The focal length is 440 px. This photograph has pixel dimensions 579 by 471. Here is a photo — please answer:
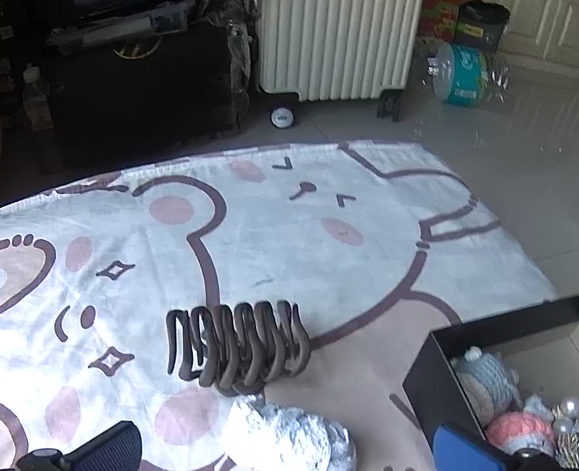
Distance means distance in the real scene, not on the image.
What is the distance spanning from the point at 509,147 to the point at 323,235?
82.1 cm

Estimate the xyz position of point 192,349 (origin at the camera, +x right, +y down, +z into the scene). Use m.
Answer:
(-0.066, 0.076, 0.288)

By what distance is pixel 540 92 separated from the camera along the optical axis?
1426 mm

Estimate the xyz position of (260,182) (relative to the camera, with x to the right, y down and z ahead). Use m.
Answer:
(-0.032, -0.060, 0.495)

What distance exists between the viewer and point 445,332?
0.903ft

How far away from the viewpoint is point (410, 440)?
0.920 ft

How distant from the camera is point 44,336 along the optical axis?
1.078 feet

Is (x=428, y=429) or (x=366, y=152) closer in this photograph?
(x=428, y=429)

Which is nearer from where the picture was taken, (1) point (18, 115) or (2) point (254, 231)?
(2) point (254, 231)

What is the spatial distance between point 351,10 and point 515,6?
3.554ft

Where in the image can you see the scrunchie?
(292, 445)

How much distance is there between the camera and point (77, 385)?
11.65 inches

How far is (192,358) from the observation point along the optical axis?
10.69 inches

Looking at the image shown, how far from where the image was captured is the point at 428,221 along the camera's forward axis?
1.542ft

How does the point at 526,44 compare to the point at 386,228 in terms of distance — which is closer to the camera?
the point at 386,228

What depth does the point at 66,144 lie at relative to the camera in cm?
74.6

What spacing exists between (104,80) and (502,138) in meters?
0.936

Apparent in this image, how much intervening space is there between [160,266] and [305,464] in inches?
9.12
